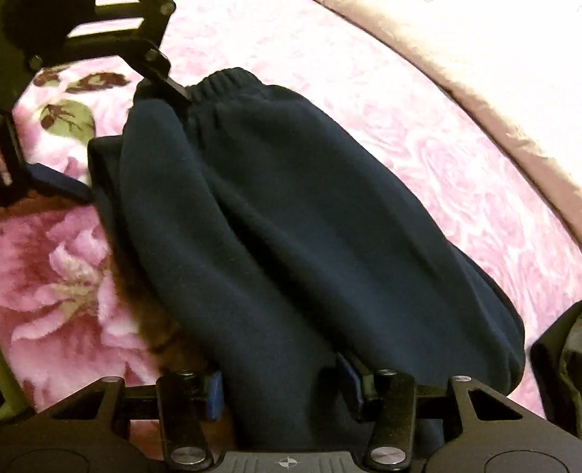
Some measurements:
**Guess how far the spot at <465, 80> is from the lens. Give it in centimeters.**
55.7 cm.

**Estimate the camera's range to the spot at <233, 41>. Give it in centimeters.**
45.2 cm.

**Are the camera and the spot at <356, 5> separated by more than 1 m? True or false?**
False.

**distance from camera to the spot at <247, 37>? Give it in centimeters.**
47.3 cm.

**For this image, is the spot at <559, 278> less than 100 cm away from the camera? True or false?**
True.

